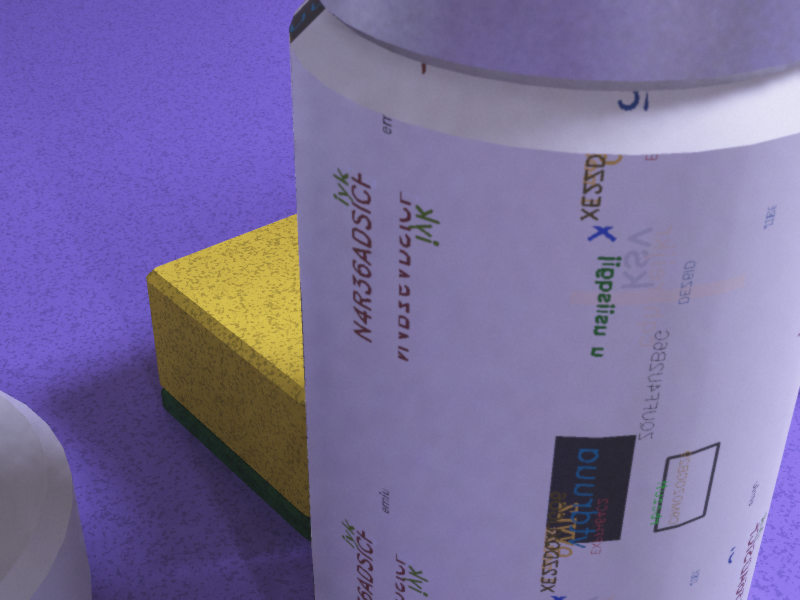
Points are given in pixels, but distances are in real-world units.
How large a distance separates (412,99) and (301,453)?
0.401 ft

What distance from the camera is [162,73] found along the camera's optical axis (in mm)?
469

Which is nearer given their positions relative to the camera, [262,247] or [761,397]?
[761,397]

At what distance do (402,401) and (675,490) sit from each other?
0.123ft

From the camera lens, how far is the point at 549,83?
124 millimetres

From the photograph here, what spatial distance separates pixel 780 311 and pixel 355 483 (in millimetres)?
63

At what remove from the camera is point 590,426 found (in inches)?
5.65

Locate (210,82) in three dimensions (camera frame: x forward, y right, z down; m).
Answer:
(0.462, -0.075, -0.086)

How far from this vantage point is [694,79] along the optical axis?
4.83 inches

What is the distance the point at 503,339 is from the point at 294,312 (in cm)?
12.1

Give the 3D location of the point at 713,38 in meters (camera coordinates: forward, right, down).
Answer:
(0.121, 0.032, -0.027)

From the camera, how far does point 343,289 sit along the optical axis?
151 mm

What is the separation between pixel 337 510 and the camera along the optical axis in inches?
6.89

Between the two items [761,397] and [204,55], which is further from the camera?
[204,55]

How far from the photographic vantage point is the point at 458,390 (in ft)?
0.475

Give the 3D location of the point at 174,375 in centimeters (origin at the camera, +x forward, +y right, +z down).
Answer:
(27.5, -5.3, 1.8)

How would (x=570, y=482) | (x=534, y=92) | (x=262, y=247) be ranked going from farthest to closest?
1. (x=262, y=247)
2. (x=570, y=482)
3. (x=534, y=92)

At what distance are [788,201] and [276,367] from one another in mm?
127

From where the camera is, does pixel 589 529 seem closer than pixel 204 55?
Yes

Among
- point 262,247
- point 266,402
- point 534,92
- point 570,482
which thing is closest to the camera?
point 534,92

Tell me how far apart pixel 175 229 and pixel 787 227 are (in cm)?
25.5

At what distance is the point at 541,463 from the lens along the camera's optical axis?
5.79 inches

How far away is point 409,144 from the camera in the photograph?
131 millimetres
